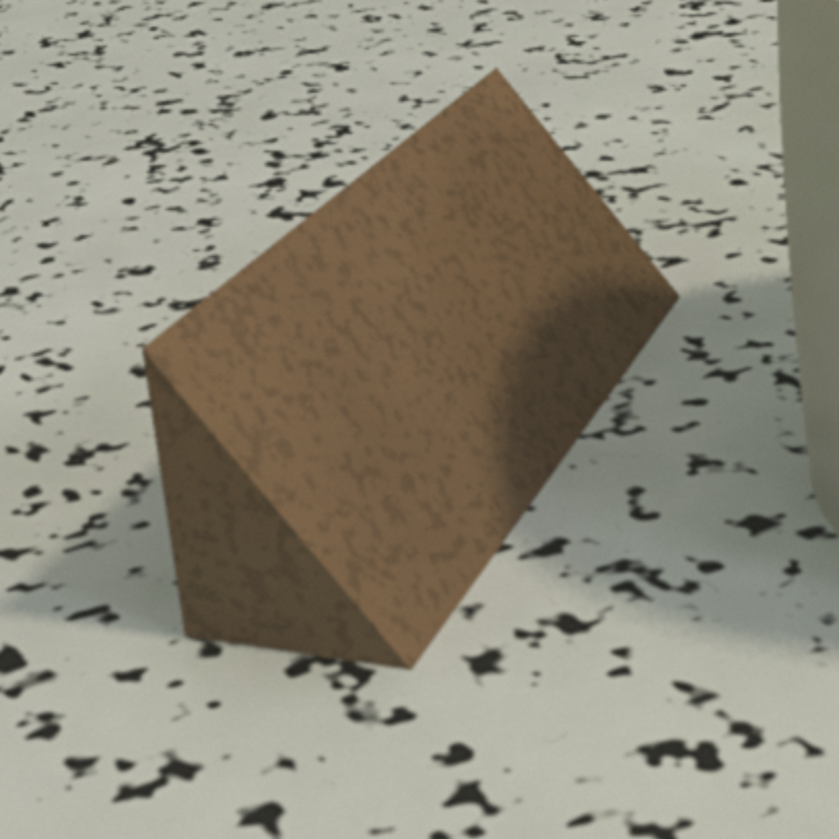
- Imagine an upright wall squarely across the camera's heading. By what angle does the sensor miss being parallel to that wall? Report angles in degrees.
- approximately 25°
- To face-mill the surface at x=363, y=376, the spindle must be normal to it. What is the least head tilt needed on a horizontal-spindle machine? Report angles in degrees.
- approximately 38°
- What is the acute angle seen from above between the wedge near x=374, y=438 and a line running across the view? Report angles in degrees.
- approximately 68°
